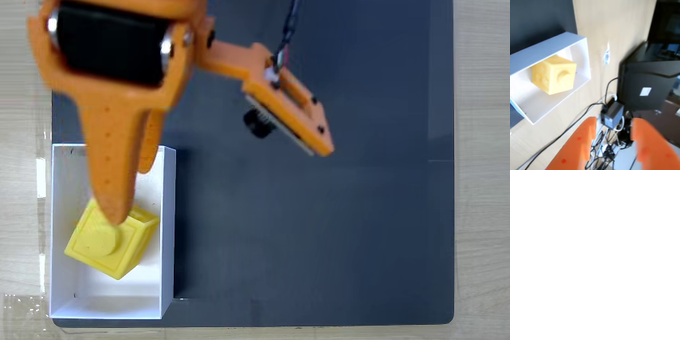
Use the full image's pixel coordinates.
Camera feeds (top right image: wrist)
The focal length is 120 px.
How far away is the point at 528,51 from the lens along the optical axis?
167 mm

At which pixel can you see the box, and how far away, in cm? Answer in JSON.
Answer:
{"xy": [537, 54], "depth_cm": 16.0}

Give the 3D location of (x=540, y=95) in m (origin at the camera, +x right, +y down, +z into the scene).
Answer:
(-0.092, 0.018, 0.212)

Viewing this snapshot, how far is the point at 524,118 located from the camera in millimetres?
215

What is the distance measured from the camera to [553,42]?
18.4 centimetres

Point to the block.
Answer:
(554,75)

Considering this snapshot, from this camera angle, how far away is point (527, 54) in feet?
0.529

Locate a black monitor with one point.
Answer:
(647, 88)

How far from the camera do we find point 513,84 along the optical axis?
182 mm

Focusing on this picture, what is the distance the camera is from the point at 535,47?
174mm

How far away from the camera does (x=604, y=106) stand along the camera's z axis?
46.3 centimetres

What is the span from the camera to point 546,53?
16.1cm

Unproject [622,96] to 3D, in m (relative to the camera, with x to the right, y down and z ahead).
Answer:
(0.120, 0.051, 0.526)
